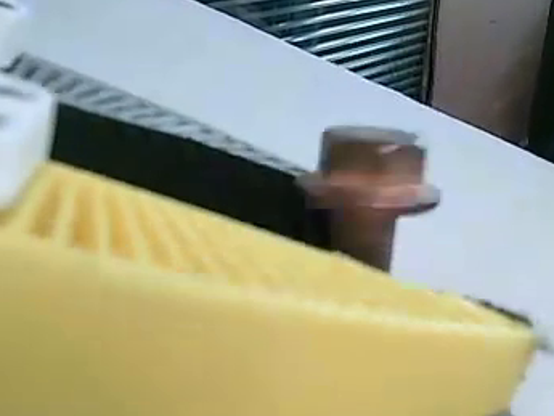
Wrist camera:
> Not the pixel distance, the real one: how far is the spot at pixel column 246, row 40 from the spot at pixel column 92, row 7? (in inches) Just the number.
5.4
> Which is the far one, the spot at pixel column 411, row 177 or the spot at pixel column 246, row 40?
spot at pixel column 246, row 40
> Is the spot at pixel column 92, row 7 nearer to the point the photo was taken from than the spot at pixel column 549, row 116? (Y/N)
Y
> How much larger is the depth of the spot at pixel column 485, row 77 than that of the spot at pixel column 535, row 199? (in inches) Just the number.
46.5
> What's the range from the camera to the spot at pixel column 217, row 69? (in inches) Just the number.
22.2
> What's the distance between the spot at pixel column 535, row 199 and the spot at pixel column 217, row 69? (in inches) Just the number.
10.2
